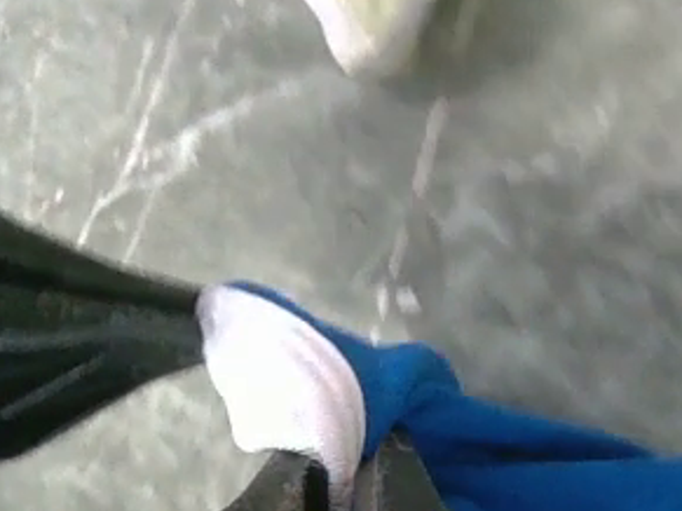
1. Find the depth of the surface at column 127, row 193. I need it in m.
around 0.43 meters
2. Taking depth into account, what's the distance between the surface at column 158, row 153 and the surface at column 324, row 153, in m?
around 0.09 meters
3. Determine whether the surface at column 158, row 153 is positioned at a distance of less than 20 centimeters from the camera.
nope
